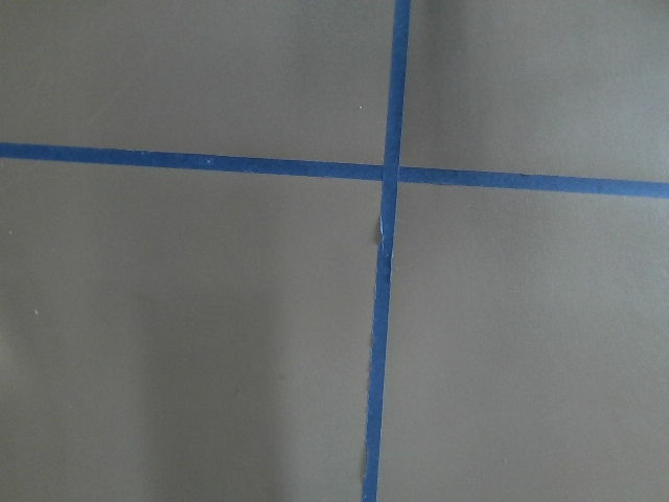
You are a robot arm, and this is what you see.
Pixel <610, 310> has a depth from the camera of 32 cm.
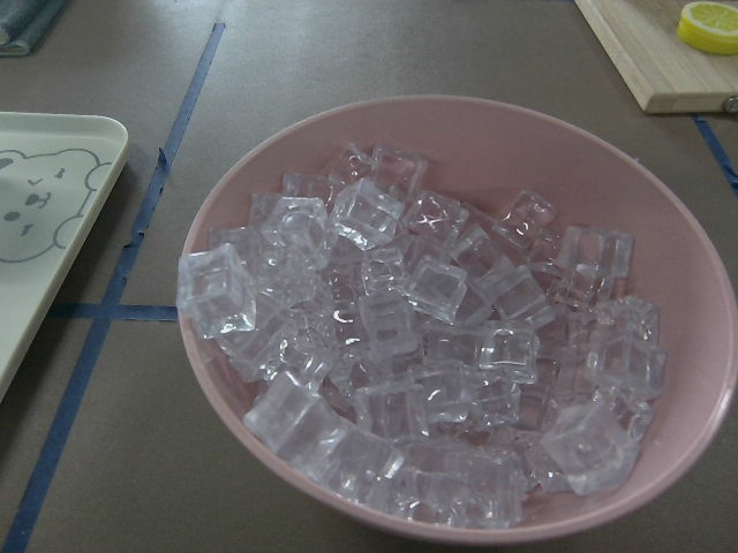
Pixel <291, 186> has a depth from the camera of 25 cm.
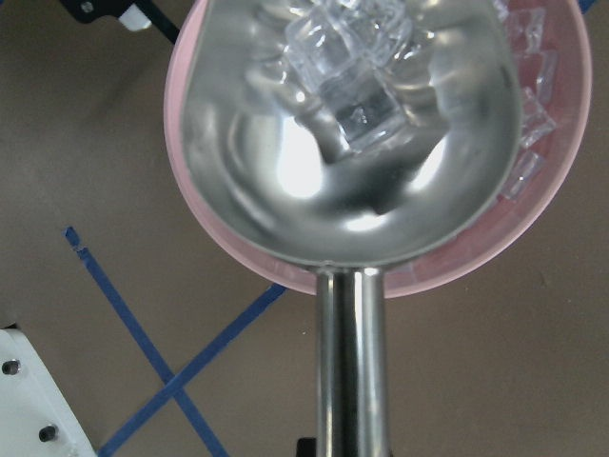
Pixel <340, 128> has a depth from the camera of 11 cm.
